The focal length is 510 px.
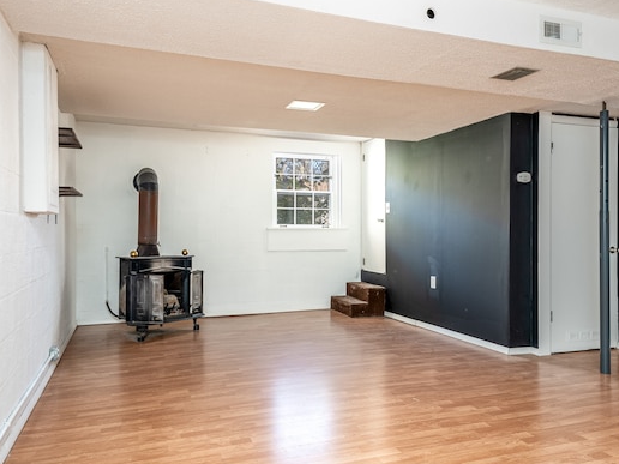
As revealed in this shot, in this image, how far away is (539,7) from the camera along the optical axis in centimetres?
262

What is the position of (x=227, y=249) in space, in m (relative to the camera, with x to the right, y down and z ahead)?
(-1.10, 0.24, 6.82)

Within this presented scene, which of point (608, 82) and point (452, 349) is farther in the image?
point (452, 349)

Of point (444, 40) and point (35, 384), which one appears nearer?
point (444, 40)

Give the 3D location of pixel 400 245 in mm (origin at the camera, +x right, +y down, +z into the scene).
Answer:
(1149, 167, 6386)

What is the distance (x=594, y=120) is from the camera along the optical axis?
4.76 meters

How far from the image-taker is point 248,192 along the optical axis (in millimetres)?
6918

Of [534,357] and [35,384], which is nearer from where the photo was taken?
[35,384]

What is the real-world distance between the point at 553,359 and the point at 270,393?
8.45 feet

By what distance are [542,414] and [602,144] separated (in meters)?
2.25

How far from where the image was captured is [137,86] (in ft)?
12.7

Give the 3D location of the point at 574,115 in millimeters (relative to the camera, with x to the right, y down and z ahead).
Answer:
(2499, -1099, 4707)

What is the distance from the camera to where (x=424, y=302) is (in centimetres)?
585

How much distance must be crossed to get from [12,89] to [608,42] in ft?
10.6

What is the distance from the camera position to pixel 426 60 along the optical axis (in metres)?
2.82

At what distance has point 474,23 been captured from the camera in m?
2.50

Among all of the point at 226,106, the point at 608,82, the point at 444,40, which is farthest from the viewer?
the point at 226,106

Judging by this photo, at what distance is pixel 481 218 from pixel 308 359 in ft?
7.00

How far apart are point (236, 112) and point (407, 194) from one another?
8.36ft

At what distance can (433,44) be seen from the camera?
2.60 m

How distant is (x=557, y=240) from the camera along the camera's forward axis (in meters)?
4.61

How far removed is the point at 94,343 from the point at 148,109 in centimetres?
236

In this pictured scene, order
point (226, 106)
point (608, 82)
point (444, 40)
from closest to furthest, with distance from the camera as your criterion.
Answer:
point (444, 40)
point (608, 82)
point (226, 106)
